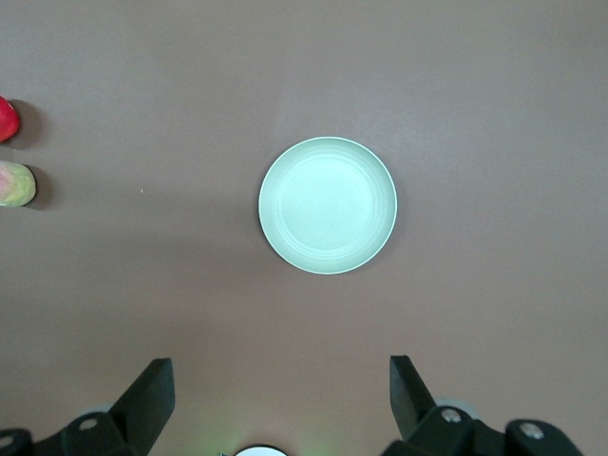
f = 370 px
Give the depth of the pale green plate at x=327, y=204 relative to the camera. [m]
0.613 m

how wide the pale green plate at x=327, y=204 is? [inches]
8.9 in

